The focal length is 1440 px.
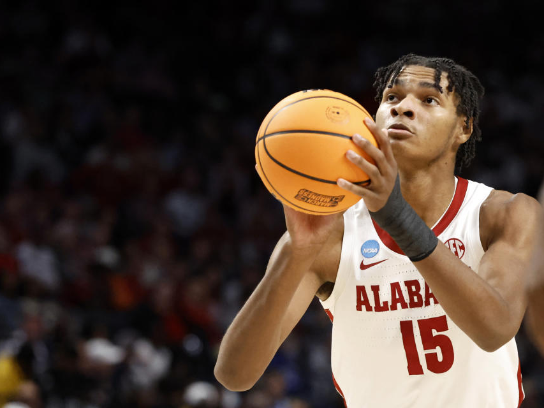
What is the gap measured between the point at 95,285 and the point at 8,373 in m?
2.63

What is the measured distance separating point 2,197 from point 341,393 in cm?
1098

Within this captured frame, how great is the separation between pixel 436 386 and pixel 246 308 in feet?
3.10

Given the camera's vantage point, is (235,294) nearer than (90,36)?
Yes

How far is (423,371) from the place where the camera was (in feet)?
21.0

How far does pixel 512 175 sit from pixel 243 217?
4246 millimetres

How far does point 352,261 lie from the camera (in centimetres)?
676

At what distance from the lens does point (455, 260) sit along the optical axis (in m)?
5.33

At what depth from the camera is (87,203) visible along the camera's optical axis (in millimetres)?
18262

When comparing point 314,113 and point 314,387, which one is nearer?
point 314,113

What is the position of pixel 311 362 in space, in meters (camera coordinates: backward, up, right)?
(-17.53, -1.93, 0.48)

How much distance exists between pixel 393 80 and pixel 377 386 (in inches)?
57.3

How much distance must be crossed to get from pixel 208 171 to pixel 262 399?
5.55 meters

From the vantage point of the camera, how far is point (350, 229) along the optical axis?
22.9ft

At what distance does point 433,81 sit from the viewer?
6.74 meters

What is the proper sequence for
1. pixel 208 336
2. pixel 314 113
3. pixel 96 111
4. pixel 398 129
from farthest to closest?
1. pixel 96 111
2. pixel 208 336
3. pixel 398 129
4. pixel 314 113

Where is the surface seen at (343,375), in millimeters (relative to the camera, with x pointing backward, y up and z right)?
(-6815, -812, 339)

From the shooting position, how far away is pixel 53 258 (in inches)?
647

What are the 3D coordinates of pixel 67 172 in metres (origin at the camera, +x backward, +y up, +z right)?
(-18.98, 0.42, -2.70)

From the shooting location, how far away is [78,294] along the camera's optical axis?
52.7ft

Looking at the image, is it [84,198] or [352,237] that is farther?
[84,198]

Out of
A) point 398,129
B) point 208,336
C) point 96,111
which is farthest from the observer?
point 96,111

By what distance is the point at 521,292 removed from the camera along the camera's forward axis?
5741 mm
